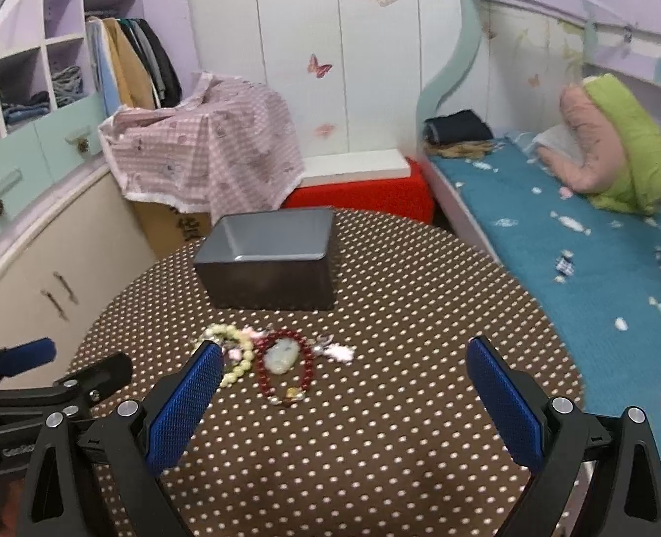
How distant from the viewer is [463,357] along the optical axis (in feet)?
0.810

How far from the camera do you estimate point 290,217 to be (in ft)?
1.154

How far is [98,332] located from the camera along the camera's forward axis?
31.9 centimetres

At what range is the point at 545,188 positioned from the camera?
3.382 feet

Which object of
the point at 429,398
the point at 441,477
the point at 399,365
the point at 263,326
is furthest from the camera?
the point at 263,326

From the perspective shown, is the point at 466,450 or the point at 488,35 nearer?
the point at 466,450

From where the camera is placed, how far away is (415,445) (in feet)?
0.637

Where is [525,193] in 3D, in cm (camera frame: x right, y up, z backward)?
(78.0, 29.9, -101.0)

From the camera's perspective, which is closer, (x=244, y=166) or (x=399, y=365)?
(x=399, y=365)

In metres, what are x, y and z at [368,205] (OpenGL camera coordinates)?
(0.177, 0.297, -1.415)

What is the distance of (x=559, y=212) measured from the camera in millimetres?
889

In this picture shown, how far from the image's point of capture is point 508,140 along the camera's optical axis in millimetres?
1459

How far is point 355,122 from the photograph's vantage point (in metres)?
1.493

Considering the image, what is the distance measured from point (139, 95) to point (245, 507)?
1.405 m

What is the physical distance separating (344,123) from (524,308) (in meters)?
1.481

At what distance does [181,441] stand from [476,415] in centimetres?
21.6

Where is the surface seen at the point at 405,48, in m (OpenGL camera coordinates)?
(0.373, 1.110, -1.214)

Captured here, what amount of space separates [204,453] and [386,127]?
164.8cm

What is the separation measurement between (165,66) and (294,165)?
0.858m

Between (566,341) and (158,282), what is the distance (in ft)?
2.609

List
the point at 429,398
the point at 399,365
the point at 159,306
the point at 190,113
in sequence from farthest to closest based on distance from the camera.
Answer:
the point at 190,113 > the point at 159,306 > the point at 399,365 > the point at 429,398

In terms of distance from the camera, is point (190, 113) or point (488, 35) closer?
point (190, 113)

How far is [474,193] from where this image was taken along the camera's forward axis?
3.392ft
